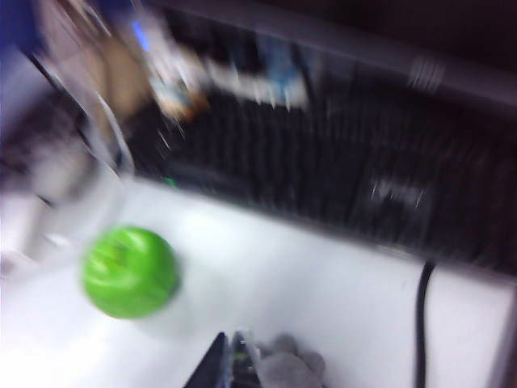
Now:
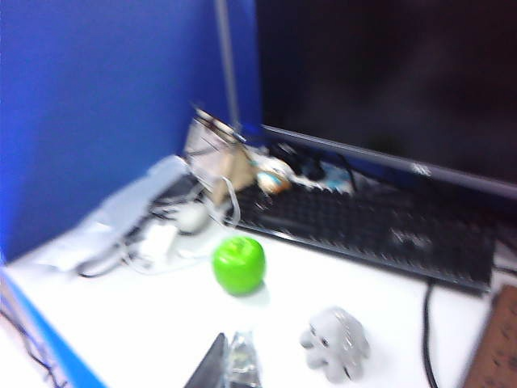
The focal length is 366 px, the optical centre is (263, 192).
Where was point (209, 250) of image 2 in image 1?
[97, 226]
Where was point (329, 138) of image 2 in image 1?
[259, 20]
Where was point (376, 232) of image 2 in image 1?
[344, 185]
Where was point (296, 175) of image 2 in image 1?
[219, 71]
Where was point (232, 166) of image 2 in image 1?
[110, 78]
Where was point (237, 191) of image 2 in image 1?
[131, 116]
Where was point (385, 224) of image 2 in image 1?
[359, 167]
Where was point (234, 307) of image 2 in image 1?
[136, 335]
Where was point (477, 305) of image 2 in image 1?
[494, 293]
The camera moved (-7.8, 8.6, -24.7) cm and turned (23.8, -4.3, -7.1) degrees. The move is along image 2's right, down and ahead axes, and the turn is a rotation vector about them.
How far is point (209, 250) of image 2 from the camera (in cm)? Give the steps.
In image 1: (97, 226)
Lens distortion: small
Without the rotation = (97, 226) rotated by (-23.8, 4.3, 7.1) degrees = (98, 368)
Shift in y = 368 - 250 = 118 px
Pixels from centre = 368 - 192 = 176 px
Depth = (focal length * move down - pixels from centre * move ahead) / shift = (366 * 8.6 - 176 * (-24.7)) / 118 = (3147.6 - (-4347.2)) / 118 = 7494.8 / 118 = 63.5 cm
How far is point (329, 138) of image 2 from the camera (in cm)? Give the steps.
In image 1: (259, 20)
Lens distortion: small
Without the rotation = (259, 20) rotated by (-23.8, 4.3, 7.1) degrees = (296, 185)
Shift in y = 185 - 138 = 47 px
Pixels from centre = 185 - 192 = -7 px
Depth = (focal length * move down - pixels from centre * move ahead) / shift = (366 * 8.6 - (-7) * (-24.7)) / 47 = (3147.6 - 172.9) / 47 = 2974.7 / 47 = 63.3 cm
